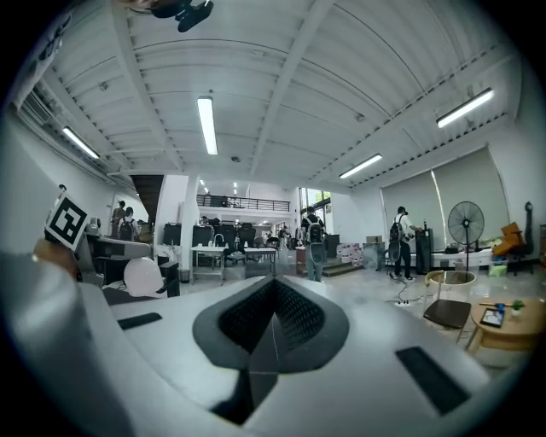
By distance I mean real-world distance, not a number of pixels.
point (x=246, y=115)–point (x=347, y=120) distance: 2.15 meters
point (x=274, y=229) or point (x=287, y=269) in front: point (x=287, y=269)
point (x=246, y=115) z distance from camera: 2.29 meters
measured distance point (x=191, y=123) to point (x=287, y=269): 5.15 meters
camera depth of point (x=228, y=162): 4.05 meters
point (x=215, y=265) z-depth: 3.90 meters
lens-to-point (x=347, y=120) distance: 2.23 meters
